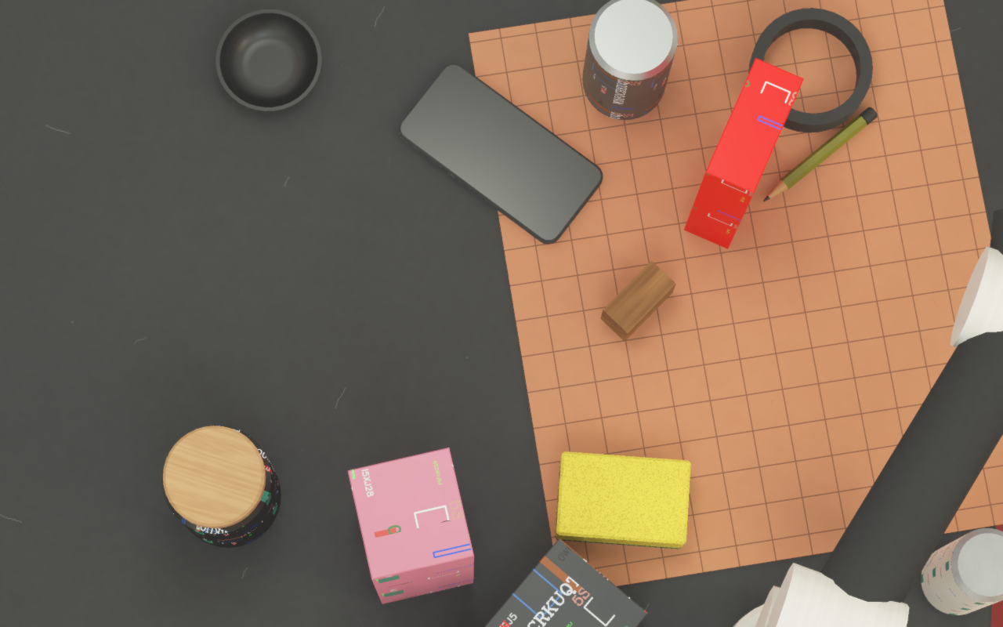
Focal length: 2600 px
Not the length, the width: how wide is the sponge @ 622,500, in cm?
about 7 cm

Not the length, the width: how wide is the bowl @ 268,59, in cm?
about 8 cm

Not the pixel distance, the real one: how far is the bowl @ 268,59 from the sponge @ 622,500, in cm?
about 45 cm

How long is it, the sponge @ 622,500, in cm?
about 10 cm

